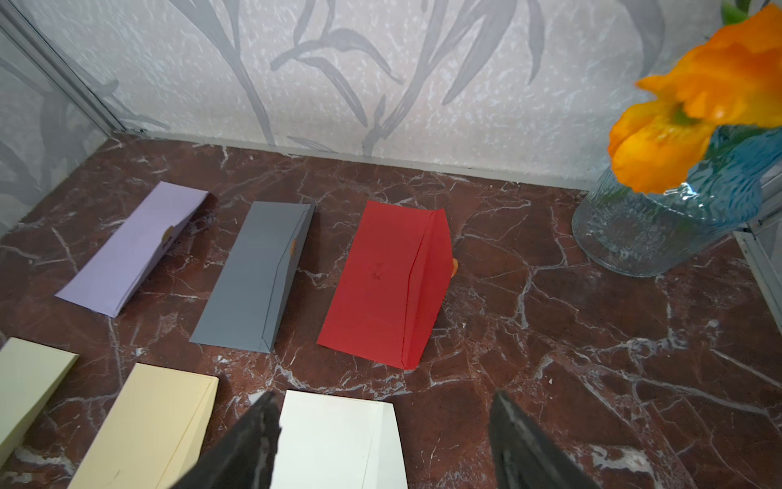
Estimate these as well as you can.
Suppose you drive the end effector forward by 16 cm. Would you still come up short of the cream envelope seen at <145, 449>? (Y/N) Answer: N
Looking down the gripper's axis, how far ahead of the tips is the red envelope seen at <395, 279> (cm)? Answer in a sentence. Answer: The red envelope seen at <395, 279> lies ahead of the gripper tips, along the gripper axis, by 25.2 cm.
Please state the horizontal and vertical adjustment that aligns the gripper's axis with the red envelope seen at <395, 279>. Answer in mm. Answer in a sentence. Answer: The gripper should go 15 mm to the right and 116 mm down.
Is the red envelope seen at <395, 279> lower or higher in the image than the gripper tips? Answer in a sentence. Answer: In the image, the red envelope seen at <395, 279> appears higher than the gripper tips.
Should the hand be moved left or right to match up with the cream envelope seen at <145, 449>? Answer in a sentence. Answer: With respect to the fingers, the cream envelope seen at <145, 449> is located on the left.
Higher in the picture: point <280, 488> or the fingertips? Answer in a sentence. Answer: The fingertips are higher in the picture.
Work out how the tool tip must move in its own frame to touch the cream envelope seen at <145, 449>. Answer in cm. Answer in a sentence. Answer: Shift 25.5 cm to the left, 22.5 cm down and 10.8 cm forward.
